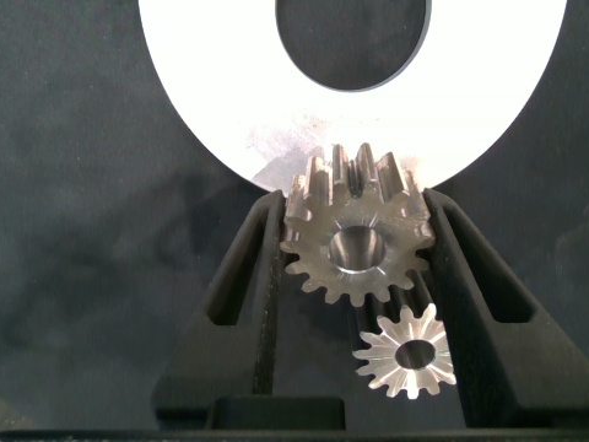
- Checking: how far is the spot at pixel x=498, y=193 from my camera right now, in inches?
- 6.0 in.
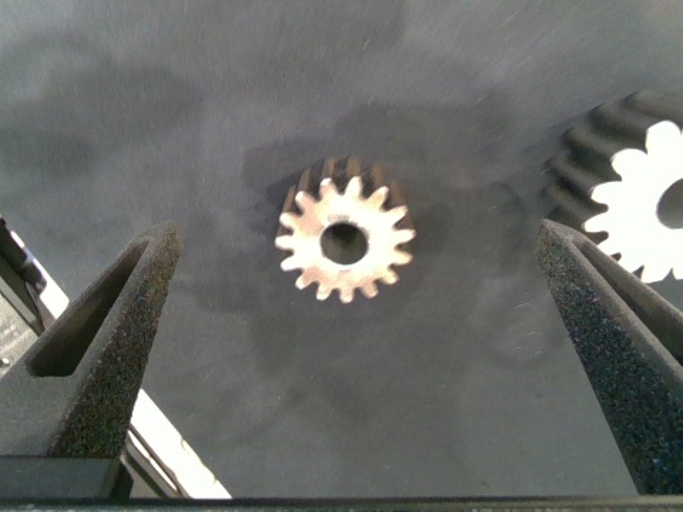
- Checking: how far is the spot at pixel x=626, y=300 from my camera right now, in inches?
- 3.9 in.
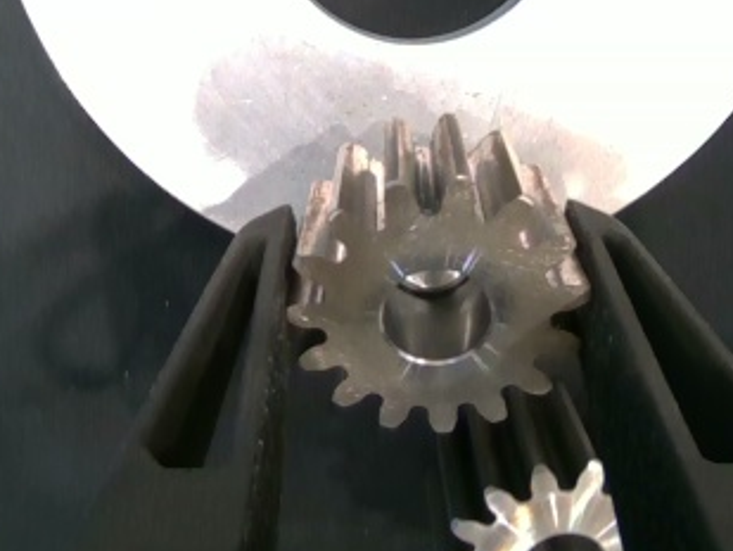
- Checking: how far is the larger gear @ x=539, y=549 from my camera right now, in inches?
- 6.0 in.
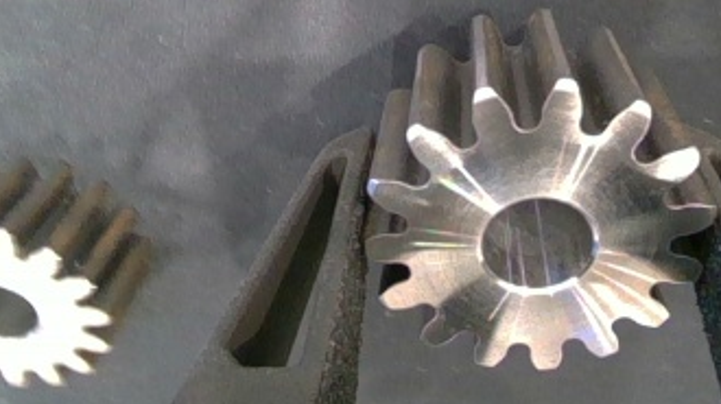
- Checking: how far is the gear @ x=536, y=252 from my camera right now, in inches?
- 4.1 in.
